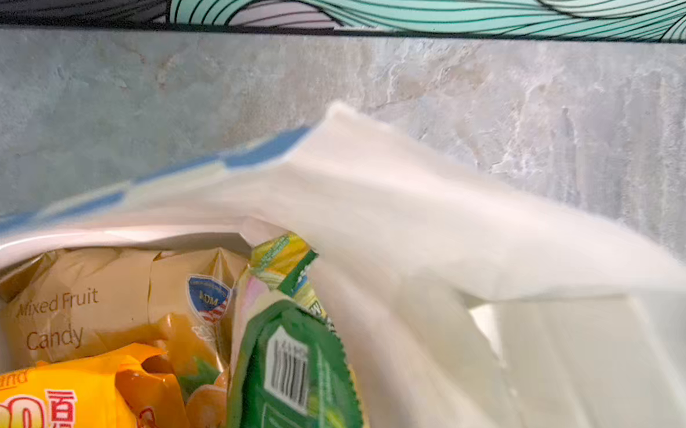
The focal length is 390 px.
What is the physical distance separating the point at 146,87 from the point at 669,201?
1.694 ft

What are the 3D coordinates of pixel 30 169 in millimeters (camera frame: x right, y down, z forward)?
(-231, -30, 279)

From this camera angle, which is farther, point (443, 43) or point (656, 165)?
point (656, 165)

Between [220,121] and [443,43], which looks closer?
[220,121]

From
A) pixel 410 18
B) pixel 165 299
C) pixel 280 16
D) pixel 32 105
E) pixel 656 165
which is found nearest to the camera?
pixel 165 299

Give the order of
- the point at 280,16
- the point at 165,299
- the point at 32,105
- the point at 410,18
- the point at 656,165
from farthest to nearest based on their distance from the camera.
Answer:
the point at 656,165, the point at 410,18, the point at 280,16, the point at 32,105, the point at 165,299

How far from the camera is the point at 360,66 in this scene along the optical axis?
367mm

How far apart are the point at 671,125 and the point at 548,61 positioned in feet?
0.515

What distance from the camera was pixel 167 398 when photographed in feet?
0.641

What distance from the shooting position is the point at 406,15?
387mm

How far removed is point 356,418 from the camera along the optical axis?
0.079 metres

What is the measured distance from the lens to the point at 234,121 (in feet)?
1.069

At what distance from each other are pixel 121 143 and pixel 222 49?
0.370 feet

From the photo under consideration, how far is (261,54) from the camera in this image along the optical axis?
0.345m

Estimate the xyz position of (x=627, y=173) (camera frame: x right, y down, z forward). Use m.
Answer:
(0.291, -0.038, 0.416)

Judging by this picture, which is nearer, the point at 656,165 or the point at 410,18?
the point at 410,18

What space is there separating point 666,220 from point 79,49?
0.567 meters

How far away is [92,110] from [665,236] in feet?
1.777

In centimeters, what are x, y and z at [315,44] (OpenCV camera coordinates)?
(-2.6, -14.2, 36.0)

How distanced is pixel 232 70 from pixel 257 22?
6.1 centimetres

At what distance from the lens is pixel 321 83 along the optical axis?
35.4cm

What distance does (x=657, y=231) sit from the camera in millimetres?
409

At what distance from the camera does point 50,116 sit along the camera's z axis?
291 millimetres
